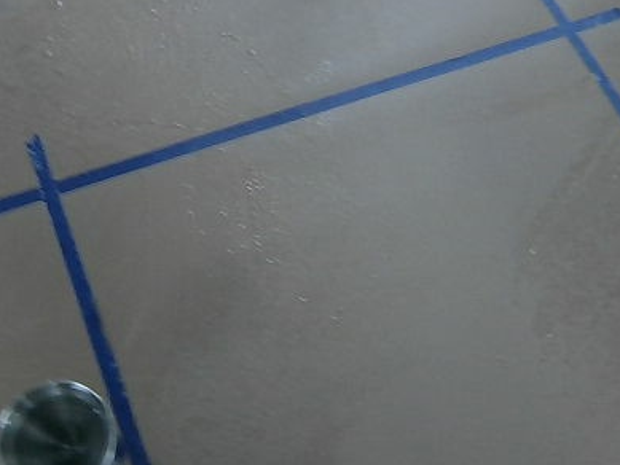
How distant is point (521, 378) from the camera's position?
46.6 centimetres

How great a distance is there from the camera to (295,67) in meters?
0.526

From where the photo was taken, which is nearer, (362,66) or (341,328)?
(341,328)

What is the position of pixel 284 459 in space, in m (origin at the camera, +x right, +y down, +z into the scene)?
(-0.015, 0.129, 0.426)

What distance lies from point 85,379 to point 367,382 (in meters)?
0.166

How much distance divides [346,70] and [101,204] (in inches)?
7.82

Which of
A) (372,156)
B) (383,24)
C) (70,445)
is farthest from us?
(383,24)

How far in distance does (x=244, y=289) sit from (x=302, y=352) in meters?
0.052

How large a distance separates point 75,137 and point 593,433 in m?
0.372

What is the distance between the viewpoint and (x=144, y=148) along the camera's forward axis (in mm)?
484

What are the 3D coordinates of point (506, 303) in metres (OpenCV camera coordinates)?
(0.124, 0.045, 0.483)

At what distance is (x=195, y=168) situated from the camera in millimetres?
485

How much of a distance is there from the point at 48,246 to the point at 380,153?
0.744 ft

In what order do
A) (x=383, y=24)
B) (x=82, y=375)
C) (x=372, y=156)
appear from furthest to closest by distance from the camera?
(x=383, y=24) > (x=372, y=156) > (x=82, y=375)

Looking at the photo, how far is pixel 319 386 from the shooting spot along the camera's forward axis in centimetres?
44.5

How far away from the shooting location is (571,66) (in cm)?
56.2

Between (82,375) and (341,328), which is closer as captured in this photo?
(82,375)

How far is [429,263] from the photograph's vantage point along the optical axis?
0.485 m

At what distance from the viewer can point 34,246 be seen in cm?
44.8

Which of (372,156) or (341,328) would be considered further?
(372,156)

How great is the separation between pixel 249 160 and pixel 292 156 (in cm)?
2.9

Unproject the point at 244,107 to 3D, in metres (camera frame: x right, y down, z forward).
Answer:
(-0.045, -0.086, 0.507)

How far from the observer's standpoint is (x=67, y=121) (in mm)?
483
